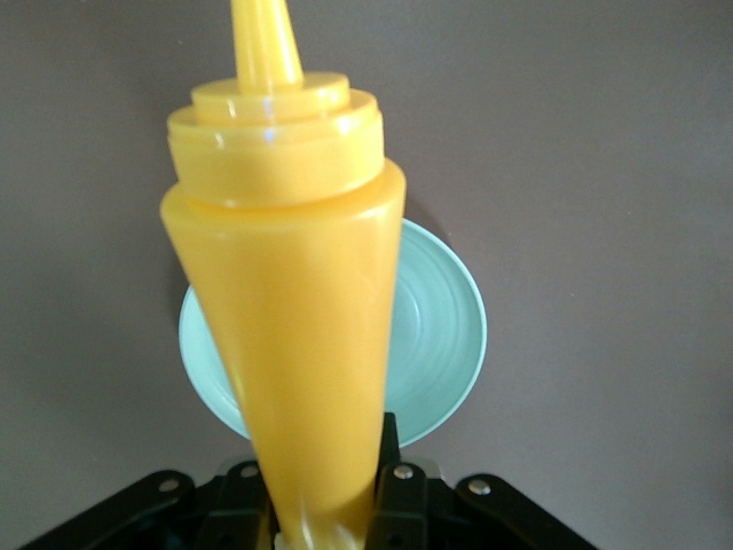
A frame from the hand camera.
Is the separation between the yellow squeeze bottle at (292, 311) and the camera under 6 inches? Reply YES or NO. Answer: YES
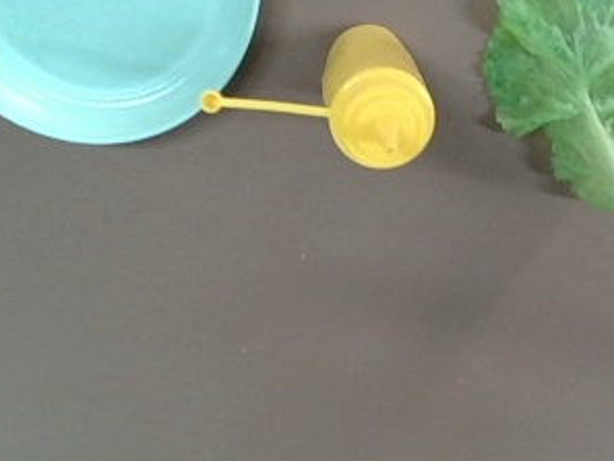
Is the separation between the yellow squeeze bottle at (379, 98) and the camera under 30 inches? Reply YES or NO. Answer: YES
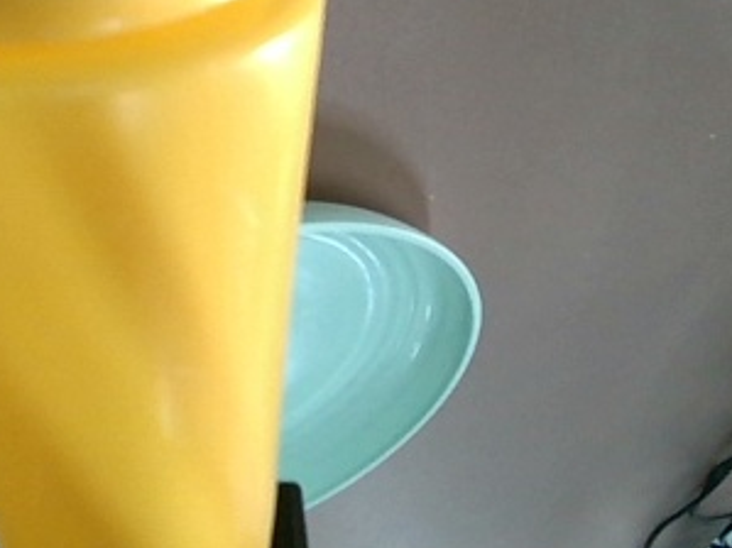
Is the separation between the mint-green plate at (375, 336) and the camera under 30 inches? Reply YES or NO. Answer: YES
